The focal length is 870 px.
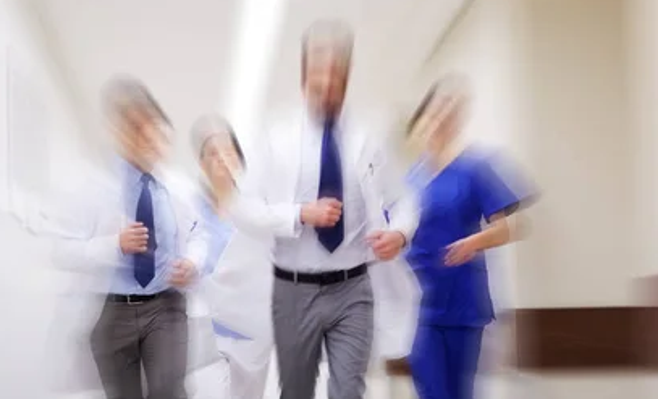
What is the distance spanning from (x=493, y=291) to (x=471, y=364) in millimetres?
285

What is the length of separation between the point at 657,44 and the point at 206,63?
2.26 m

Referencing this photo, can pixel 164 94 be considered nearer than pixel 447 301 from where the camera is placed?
No

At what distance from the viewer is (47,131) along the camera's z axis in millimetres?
3824

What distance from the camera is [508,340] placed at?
3357 mm

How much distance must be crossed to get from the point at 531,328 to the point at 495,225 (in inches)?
35.5

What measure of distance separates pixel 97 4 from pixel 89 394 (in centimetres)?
225

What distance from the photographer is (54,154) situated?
144 inches

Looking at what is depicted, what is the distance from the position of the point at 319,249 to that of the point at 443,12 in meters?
2.61

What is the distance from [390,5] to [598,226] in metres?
1.73

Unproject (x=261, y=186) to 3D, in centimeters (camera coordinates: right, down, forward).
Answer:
(-22, -4, 281)

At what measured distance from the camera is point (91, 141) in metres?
3.22

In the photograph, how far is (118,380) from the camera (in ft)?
9.80

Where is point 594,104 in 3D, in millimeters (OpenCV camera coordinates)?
(1266, -455, 4188)

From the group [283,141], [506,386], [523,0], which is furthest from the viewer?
[523,0]

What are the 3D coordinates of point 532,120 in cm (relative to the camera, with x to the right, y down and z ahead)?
(100, -39, 430)

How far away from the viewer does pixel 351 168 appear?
9.21 ft

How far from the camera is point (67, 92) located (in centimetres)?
391

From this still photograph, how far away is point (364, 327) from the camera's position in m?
2.66

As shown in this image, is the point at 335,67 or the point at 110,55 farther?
the point at 110,55

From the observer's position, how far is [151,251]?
9.85ft

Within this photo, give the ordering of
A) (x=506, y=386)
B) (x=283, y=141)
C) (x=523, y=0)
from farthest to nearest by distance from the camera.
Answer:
(x=523, y=0), (x=506, y=386), (x=283, y=141)

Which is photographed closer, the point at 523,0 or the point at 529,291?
the point at 529,291
